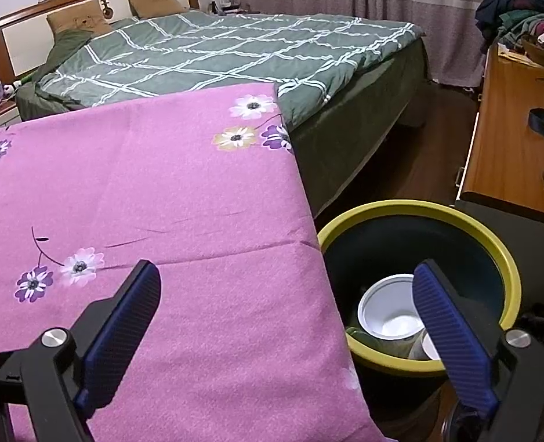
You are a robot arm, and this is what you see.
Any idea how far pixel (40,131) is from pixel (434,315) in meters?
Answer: 0.694
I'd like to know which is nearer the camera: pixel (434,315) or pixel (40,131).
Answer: pixel (434,315)
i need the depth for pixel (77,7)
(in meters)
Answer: 1.918
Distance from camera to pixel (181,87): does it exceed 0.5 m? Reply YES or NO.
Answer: YES
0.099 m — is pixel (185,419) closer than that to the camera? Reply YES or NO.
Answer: NO
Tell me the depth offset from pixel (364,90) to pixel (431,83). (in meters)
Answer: 1.308
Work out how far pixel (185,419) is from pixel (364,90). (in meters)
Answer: 1.269
